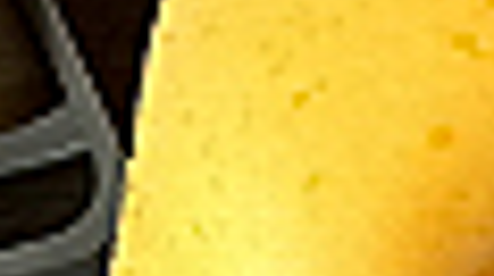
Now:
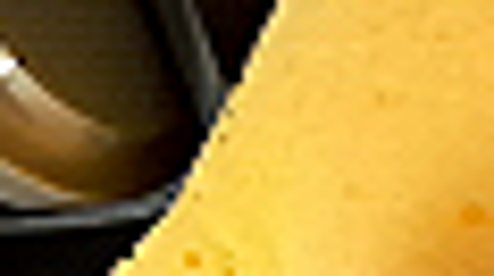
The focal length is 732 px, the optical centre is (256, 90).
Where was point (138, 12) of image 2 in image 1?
out of view
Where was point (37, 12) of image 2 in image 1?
out of view
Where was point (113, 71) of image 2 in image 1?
out of view
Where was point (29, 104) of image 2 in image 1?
out of view
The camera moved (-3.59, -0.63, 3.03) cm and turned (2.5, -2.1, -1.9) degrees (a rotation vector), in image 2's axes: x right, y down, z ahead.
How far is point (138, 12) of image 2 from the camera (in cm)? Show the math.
Same point in image 1: out of view, so can't triangulate
Depth ≈ 17.0 cm
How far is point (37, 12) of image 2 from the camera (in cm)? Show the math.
Same point in image 1: out of view, so can't triangulate
Depth ≈ 14.7 cm
